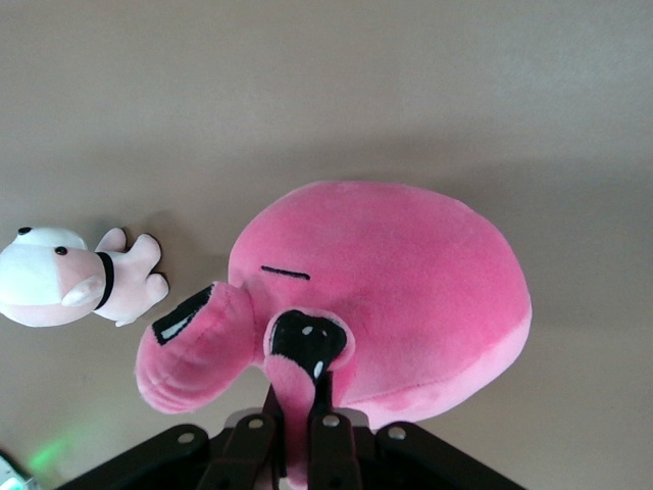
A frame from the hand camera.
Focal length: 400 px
How far off is the surface at (90, 217) from whoever took this picture? Roughly is fine.
=> 0.57 metres
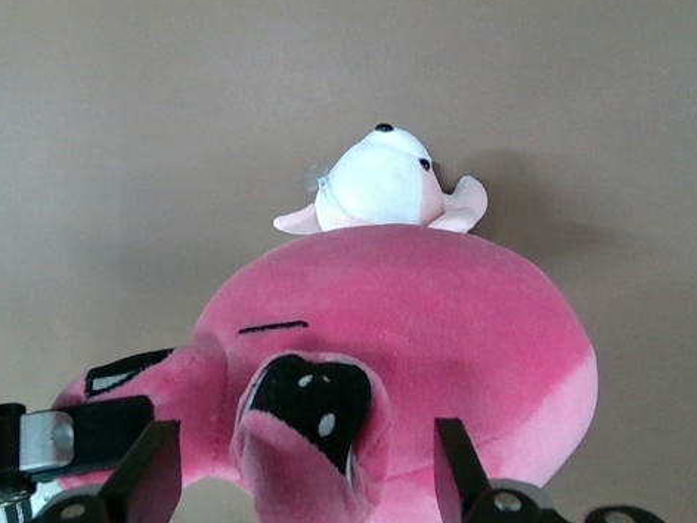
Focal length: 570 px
How far off is the surface at (65, 498) from whoever took this picture? Roughly is fine.
=> 0.11 metres
